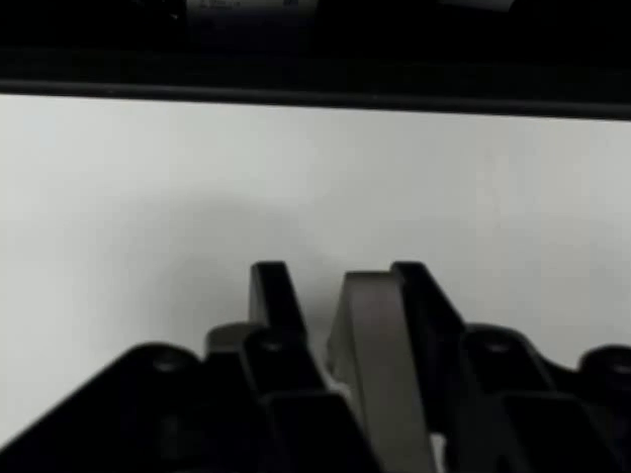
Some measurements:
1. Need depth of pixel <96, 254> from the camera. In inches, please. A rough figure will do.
8 inches
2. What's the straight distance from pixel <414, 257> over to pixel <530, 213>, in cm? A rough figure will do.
4 centimetres
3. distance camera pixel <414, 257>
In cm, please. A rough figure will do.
21 centimetres
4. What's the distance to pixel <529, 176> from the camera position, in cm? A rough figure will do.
23 centimetres
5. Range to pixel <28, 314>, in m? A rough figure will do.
0.18 metres
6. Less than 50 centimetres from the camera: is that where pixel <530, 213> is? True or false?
True
